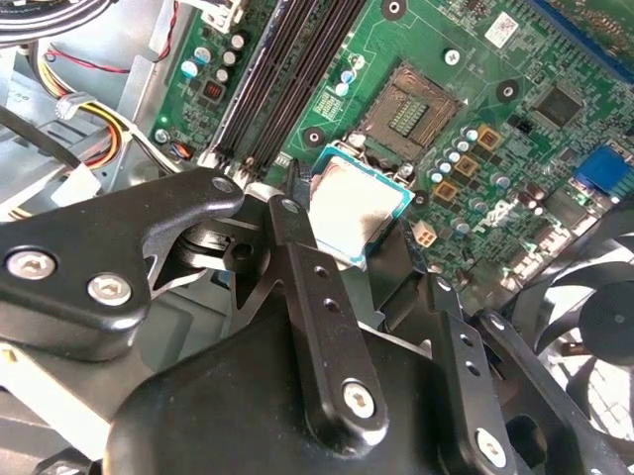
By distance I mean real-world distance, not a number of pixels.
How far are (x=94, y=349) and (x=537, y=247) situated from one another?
10.28 inches

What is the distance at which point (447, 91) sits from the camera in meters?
0.21

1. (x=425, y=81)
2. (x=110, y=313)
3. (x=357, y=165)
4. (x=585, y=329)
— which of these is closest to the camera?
(x=110, y=313)

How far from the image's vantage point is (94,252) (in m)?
0.07

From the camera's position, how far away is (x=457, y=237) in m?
0.25

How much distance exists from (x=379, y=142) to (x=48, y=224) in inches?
7.05

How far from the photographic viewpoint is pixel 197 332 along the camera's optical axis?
0.28m

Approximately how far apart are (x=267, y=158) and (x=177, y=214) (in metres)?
0.14

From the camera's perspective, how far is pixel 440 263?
26.4cm

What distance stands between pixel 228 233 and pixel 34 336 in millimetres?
52

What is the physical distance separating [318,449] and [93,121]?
205mm

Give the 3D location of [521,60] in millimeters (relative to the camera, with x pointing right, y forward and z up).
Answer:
(105, 198, 89)

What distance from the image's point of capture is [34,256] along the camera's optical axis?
0.06 metres

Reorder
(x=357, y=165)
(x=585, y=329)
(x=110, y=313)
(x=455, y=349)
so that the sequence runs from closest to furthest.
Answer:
(x=110, y=313)
(x=455, y=349)
(x=357, y=165)
(x=585, y=329)

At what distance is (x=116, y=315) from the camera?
63 mm

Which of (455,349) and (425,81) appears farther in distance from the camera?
(425,81)

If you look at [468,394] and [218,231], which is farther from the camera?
[218,231]

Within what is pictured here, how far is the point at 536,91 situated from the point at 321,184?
0.468 ft

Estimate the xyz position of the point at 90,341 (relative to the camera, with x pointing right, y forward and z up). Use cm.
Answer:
(-3.6, 6.2, -1.7)

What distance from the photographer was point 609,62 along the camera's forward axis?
0.19 m

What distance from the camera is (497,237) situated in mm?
253

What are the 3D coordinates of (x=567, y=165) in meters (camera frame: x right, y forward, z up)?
(0.147, 0.227, 0.040)

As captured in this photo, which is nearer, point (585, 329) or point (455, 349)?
point (455, 349)
